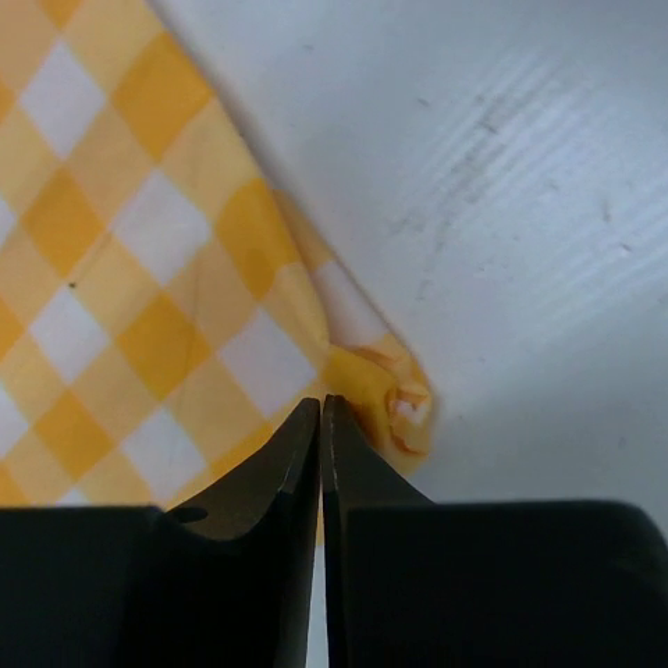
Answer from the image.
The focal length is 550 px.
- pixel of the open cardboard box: Not visible.
- cloth in view: Yes.
